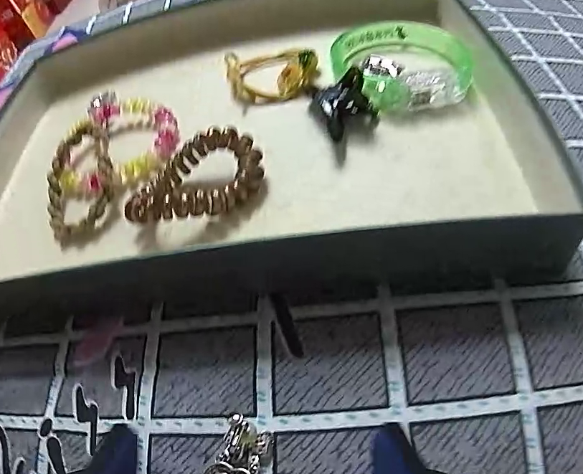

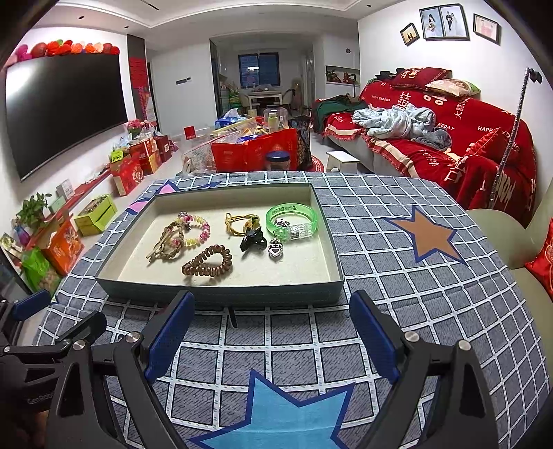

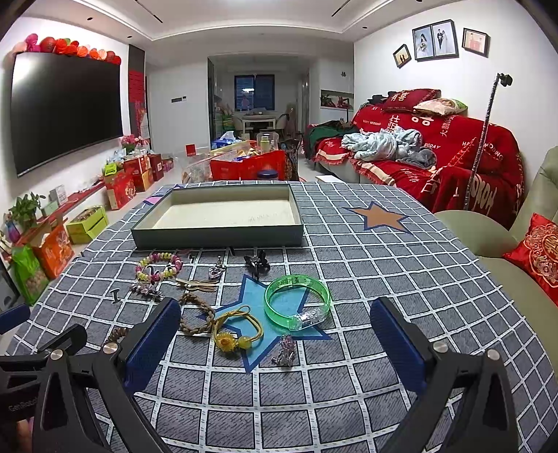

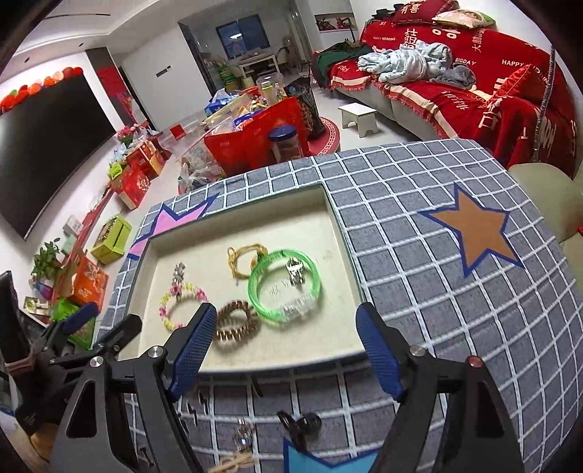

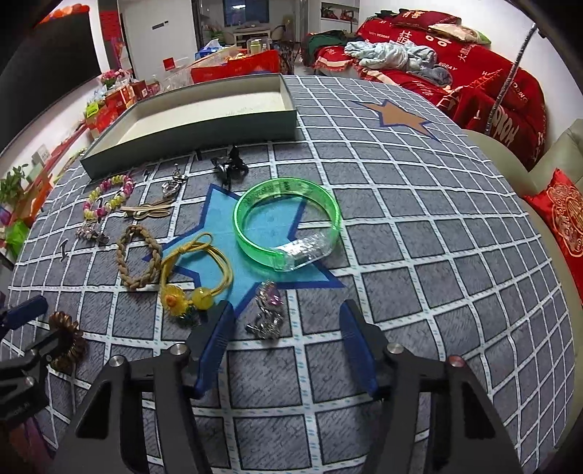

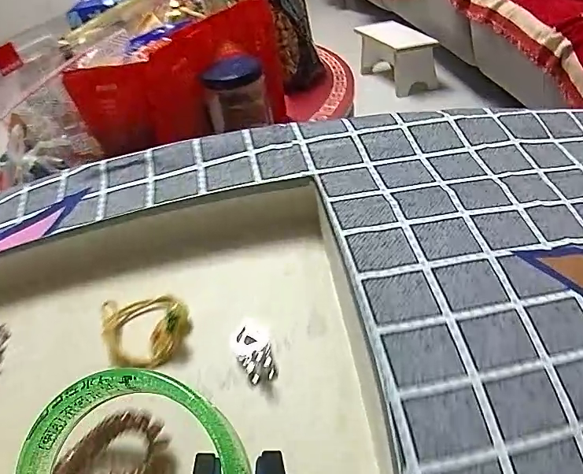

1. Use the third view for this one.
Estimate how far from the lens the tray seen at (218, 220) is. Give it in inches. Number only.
16.8
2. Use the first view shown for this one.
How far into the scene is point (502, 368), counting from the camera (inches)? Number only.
5.1
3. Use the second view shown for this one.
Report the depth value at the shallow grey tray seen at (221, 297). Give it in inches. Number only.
7.7
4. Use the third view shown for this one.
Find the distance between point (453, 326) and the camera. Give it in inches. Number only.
7.5
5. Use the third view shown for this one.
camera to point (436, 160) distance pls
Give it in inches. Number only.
54.1
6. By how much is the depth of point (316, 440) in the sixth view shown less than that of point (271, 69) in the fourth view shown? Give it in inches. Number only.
153.2
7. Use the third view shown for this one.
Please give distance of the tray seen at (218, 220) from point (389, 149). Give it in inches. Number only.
59.3
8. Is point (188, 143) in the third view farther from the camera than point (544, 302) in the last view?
yes
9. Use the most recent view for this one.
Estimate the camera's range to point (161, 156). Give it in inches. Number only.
16.1
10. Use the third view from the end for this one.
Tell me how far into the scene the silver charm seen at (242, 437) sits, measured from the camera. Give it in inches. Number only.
5.9
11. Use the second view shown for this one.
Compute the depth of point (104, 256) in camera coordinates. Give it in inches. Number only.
11.0
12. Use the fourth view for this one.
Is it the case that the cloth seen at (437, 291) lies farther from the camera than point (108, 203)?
no
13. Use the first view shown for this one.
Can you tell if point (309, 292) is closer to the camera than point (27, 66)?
yes
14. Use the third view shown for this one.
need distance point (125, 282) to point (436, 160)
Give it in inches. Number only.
75.2
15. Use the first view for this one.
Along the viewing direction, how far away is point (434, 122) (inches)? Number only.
7.8
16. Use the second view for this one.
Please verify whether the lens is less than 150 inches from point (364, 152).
yes
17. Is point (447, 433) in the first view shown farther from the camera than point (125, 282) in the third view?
no
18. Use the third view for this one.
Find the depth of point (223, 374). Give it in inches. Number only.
6.5
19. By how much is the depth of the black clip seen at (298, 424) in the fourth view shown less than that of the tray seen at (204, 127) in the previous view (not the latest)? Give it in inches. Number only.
2.1
